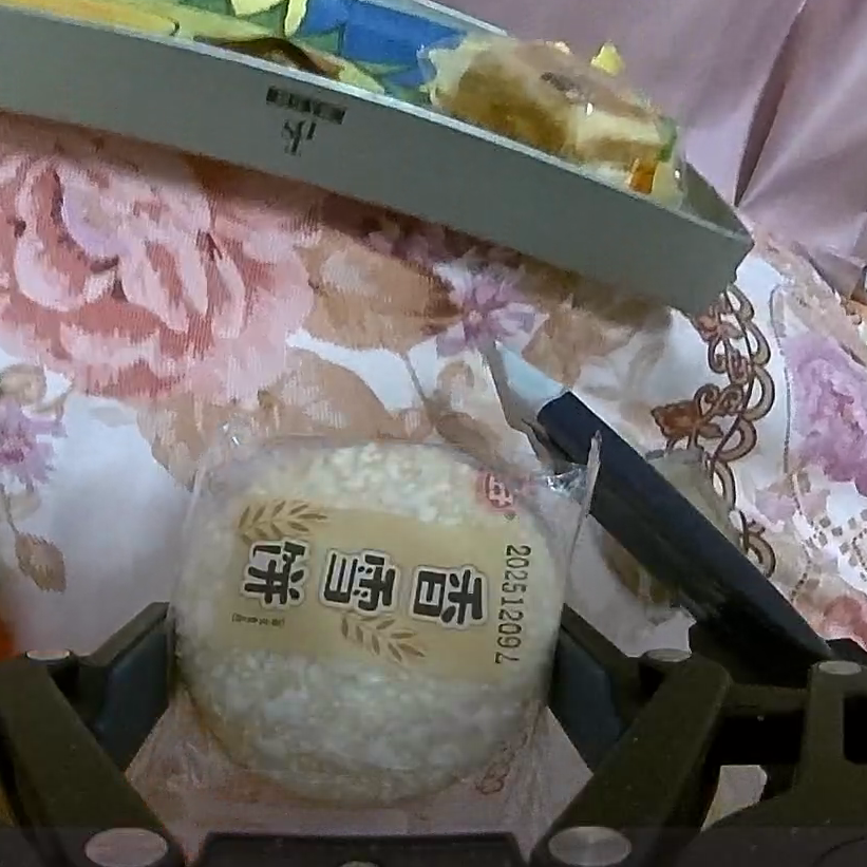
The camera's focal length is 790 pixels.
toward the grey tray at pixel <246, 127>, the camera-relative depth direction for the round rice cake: farther
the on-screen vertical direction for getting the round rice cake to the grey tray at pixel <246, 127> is up
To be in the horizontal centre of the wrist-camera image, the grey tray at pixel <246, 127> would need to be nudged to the right.
